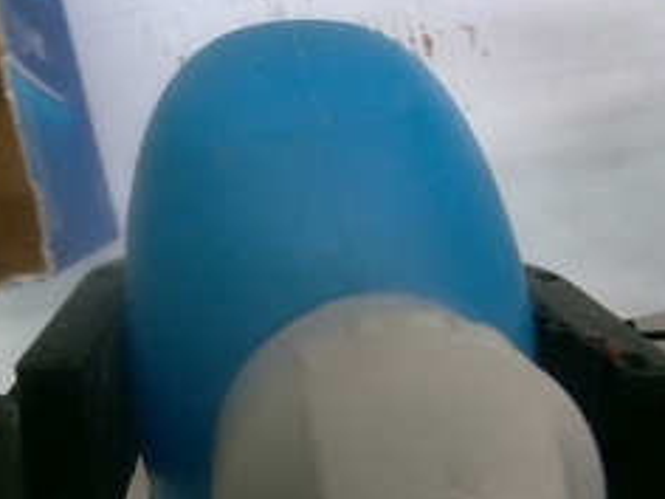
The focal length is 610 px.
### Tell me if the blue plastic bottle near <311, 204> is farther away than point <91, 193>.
Nope

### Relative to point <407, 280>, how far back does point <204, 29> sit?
36.8 centimeters

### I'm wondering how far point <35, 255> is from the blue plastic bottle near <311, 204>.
42.1 centimeters

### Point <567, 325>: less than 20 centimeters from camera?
Yep

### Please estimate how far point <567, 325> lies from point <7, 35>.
28.3 centimeters

